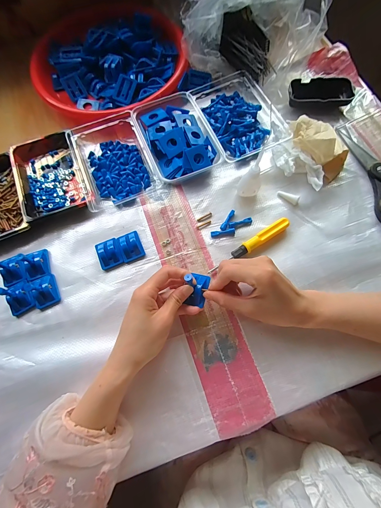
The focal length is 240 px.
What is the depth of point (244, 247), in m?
0.355
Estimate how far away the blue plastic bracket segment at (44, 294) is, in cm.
34.9
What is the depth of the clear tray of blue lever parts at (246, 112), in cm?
43.2
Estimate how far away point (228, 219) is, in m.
0.382
